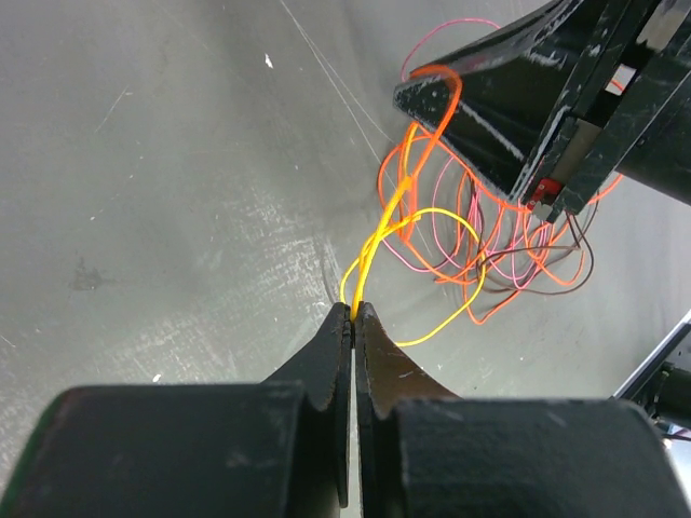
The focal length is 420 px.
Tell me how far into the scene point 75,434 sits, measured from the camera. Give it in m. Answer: 0.032
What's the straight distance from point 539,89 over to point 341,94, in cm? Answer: 10.6
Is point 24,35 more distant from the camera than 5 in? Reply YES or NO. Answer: YES
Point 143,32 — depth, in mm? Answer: 173
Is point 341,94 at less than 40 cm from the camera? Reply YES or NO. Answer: YES
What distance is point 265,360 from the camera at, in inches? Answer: 8.9
